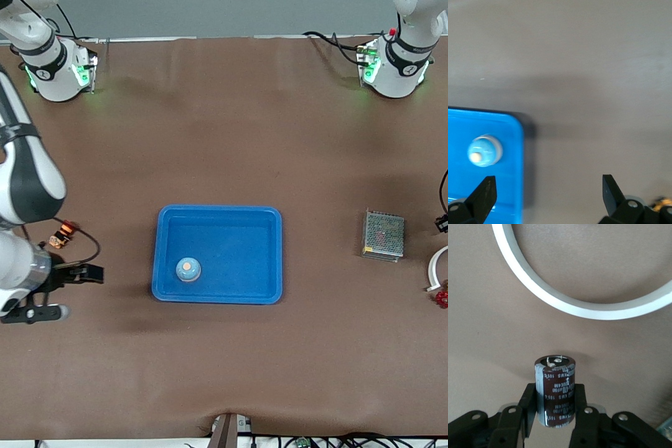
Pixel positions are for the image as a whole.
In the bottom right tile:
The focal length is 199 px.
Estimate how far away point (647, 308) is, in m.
0.14
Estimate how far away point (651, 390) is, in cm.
18.2
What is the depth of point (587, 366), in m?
0.18
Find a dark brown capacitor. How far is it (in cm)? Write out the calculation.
Location: (554, 389)
Endpoints: (555, 355), (555, 427)
Size in pixels = 427 - 355 = 72 px
Physical size ≈ 5.3 cm
Distance from the camera = focal length * physical size / size in pixels = 199 * 5.3 / 72 = 14.6 cm
